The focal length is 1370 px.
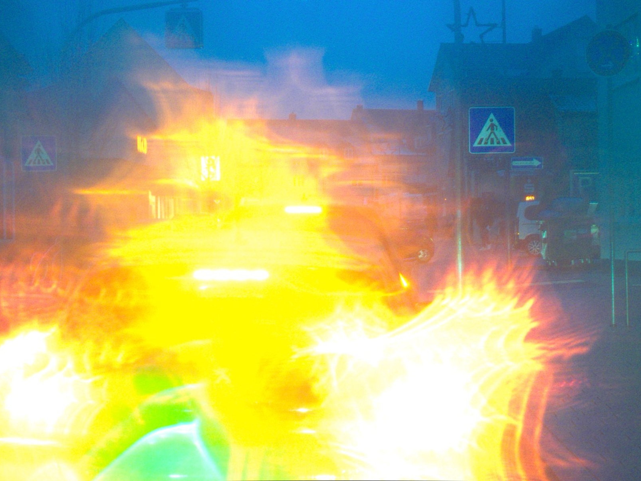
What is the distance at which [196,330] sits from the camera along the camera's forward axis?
15.0ft

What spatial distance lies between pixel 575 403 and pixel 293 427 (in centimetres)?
683

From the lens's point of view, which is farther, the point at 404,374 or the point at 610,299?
the point at 610,299

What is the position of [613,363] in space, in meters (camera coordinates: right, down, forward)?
(2.81, 1.17, 13.13)

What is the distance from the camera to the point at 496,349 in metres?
15.3

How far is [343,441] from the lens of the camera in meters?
4.26

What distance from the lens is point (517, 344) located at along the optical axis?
15.6 metres

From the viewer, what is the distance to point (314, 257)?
16.6 ft

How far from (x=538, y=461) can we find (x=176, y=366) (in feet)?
15.4

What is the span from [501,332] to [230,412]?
13.5 metres

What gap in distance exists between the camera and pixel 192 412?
166 inches

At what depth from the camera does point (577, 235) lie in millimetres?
33115

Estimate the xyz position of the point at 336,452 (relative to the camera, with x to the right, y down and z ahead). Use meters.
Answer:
(0.05, 0.65, 4.27)

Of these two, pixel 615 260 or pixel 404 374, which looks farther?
pixel 615 260

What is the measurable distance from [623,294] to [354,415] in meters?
18.1

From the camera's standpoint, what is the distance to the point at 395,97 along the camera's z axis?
2239 cm

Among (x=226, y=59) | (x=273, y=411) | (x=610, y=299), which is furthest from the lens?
(x=226, y=59)

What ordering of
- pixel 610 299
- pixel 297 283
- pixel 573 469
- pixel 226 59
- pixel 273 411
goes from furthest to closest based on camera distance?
pixel 226 59 > pixel 610 299 > pixel 573 469 > pixel 297 283 > pixel 273 411

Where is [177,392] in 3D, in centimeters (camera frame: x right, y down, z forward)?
(-44, 47, 425)

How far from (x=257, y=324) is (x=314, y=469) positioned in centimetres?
60

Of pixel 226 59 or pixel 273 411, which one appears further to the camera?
pixel 226 59

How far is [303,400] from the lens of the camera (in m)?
4.28

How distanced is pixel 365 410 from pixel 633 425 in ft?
18.6
